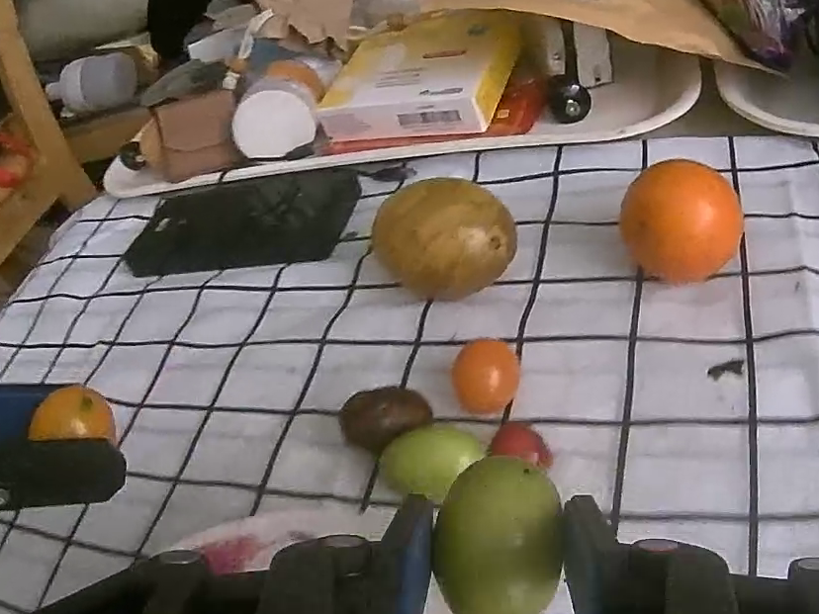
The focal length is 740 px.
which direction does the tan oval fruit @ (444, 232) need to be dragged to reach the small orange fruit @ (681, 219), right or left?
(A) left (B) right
B

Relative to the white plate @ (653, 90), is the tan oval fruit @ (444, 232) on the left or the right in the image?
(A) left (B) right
A

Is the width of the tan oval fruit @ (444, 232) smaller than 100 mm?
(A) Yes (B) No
A

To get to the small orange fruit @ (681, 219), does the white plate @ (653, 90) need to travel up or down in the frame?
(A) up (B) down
B

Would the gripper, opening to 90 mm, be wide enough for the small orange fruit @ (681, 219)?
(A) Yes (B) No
A

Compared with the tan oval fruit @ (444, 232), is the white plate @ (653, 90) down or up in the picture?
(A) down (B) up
B

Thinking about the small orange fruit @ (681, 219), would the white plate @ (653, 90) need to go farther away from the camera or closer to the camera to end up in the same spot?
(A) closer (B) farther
A

